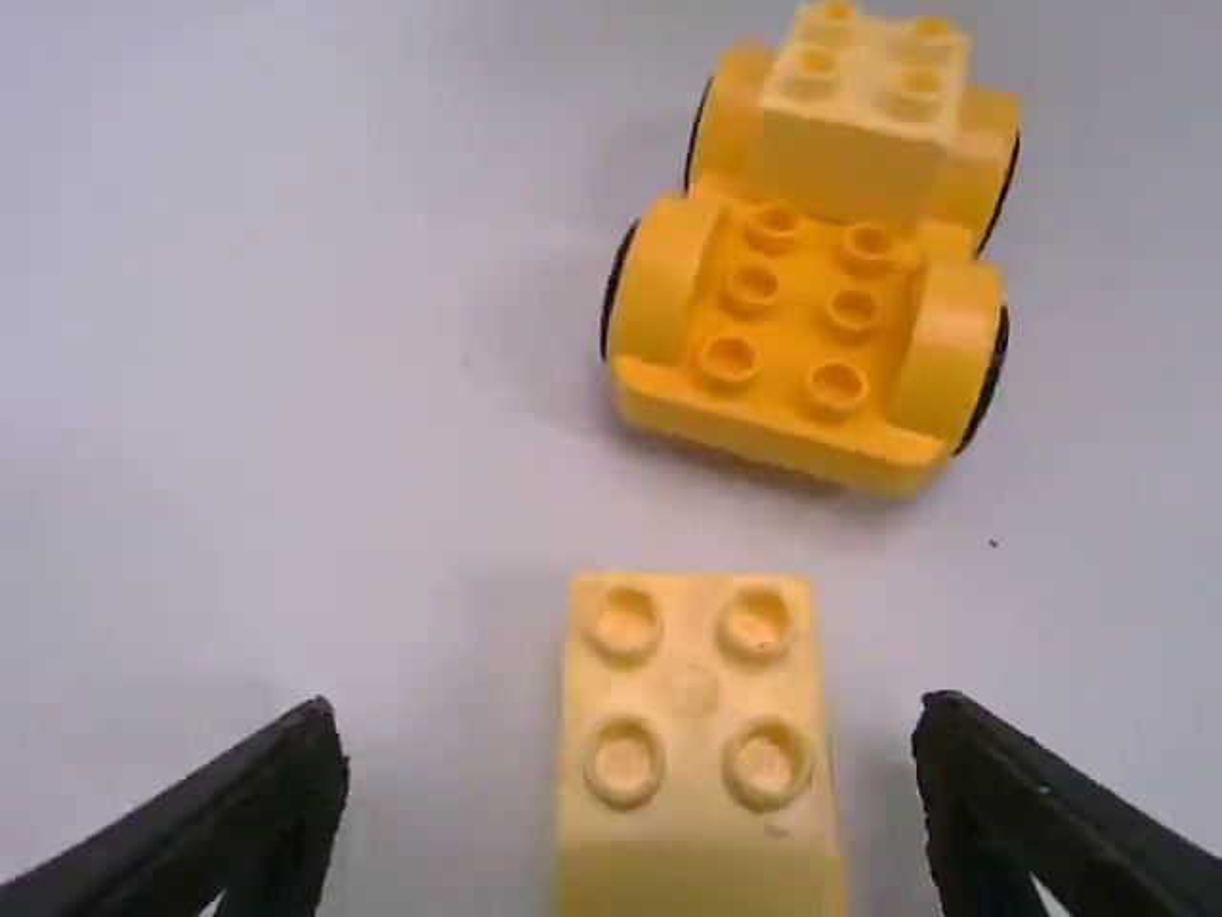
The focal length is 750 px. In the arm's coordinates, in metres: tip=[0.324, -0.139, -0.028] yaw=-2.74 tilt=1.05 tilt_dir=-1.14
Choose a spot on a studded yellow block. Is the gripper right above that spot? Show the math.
Studded yellow block: at (692, 843)
Where the gripper would land: (631, 736)
Error right in the picture: about 0.006 m
Error up in the picture: about -0.014 m
Picture right, in the arm's axes = (cos(yaw), sin(yaw)) = (cos(-2.74), sin(-2.74)) = (-0.920, -0.391)
Picture up, in the arm's axes = (-sin(yaw), cos(yaw)) = (0.391, -0.920)
Move = error right * picture right + error up * picture up = 0.006 * (-0.920, -0.391) + (-0.014) * (0.391, -0.920) = (-0.011, 0.011) m
Goal = tip + move = (0.324, -0.139) + (-0.011, 0.011) = (0.313, -0.128) m
Distance to move = sqrt((-0.011)^2 + 0.011^2) = 0.016 m
Lined up (within 0.02 m)? 0.016 < 0.02, so yes
